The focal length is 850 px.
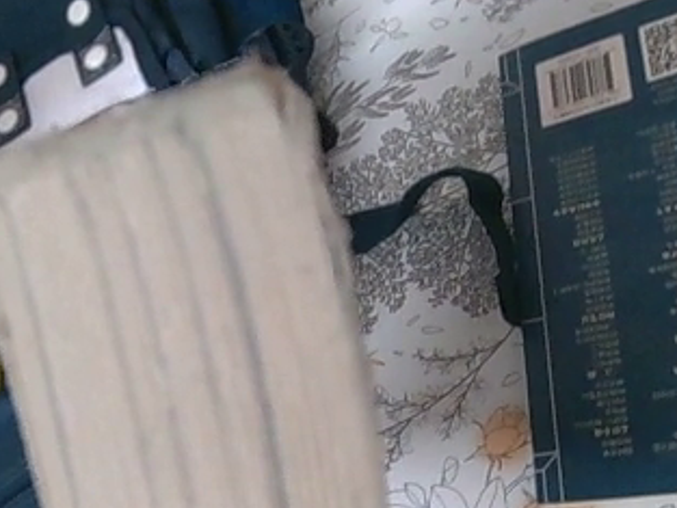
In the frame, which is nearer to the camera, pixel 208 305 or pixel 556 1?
pixel 208 305

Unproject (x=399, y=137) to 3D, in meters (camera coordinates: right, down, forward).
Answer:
(0.026, -0.050, 0.384)

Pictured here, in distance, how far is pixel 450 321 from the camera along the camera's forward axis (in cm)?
33.5

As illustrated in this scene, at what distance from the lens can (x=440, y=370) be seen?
0.33 m

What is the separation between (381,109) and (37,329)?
0.36 m

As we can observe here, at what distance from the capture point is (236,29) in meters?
0.40

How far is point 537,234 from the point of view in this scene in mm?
323

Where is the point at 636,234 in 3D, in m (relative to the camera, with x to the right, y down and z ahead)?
(0.103, -0.006, 0.303)

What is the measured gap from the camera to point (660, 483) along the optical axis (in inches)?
10.49

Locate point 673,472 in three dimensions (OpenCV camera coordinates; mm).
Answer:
(105, 69, 266)

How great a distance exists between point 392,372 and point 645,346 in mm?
97

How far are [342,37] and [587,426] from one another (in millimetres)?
229

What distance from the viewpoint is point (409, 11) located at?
1.346 ft

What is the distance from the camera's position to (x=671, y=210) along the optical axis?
300 millimetres

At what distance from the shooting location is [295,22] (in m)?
0.39

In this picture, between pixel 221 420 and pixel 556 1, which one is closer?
pixel 221 420

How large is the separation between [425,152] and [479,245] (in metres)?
0.05

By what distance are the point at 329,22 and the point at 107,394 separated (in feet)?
1.34

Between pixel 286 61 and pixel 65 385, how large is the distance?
13.70 inches

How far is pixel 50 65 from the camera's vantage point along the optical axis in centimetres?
44.8
